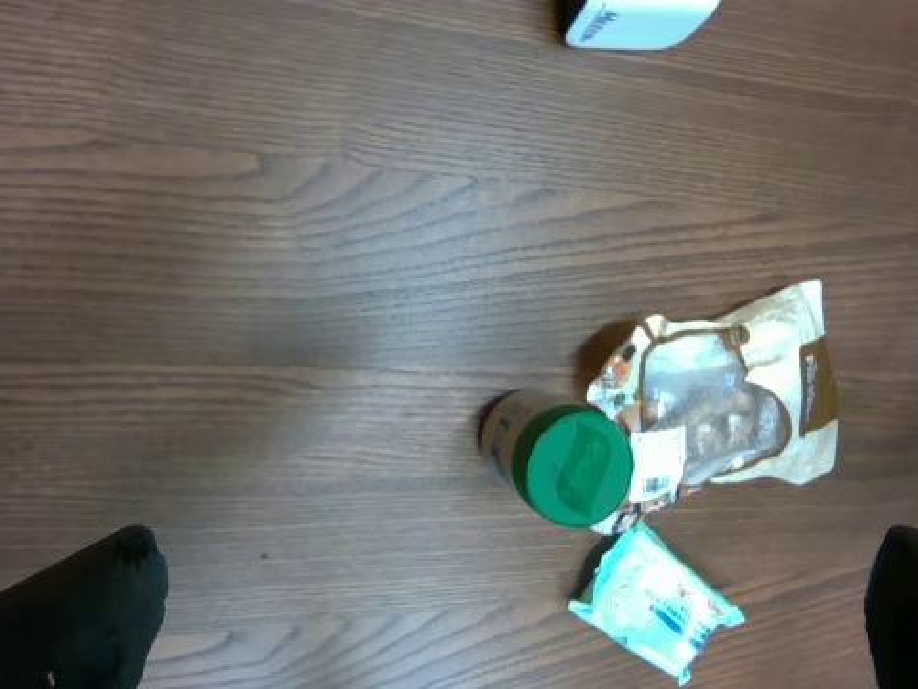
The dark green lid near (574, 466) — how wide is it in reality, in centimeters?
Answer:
6.7cm
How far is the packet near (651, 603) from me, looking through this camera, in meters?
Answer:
0.435m
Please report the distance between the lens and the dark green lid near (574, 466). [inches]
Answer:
13.3in
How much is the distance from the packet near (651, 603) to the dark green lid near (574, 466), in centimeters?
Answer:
16.6cm
